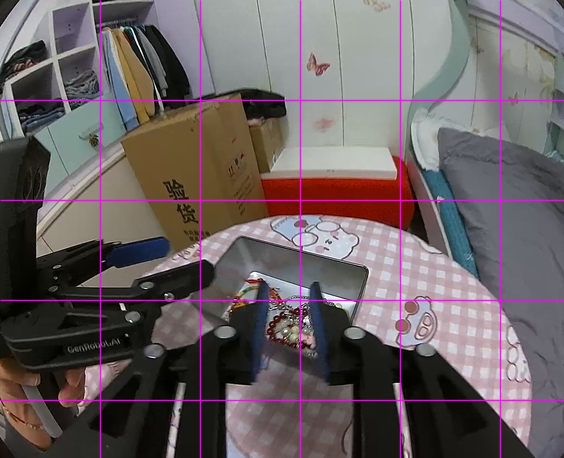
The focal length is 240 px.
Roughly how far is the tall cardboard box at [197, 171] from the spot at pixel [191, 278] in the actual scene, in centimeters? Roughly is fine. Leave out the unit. 73
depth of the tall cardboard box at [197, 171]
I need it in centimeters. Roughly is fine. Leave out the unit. 77
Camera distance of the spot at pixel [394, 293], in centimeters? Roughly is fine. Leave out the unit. 24
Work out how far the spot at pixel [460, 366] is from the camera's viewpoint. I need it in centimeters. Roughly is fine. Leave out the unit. 15
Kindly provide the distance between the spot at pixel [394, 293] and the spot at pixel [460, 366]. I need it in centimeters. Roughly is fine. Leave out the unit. 12
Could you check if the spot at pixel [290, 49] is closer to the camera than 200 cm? yes
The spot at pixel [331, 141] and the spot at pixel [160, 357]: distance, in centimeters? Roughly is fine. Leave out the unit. 139
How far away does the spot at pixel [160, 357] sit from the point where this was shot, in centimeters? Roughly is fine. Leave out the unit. 6
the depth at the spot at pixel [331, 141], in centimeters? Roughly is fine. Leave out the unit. 129
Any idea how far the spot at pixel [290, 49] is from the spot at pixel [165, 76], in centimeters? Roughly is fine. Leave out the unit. 67
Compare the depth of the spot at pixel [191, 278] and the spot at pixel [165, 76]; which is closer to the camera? spot at pixel [191, 278]
